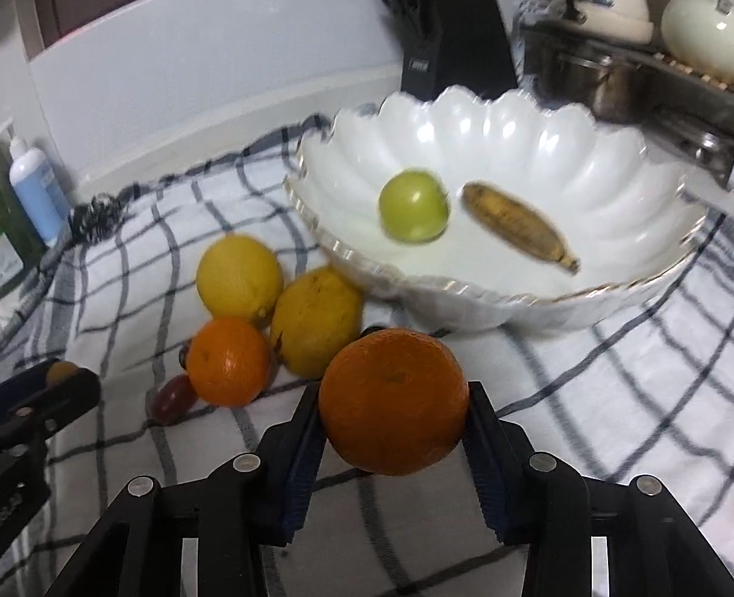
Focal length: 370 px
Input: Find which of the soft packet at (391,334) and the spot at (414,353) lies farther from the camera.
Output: I can't spot any soft packet.
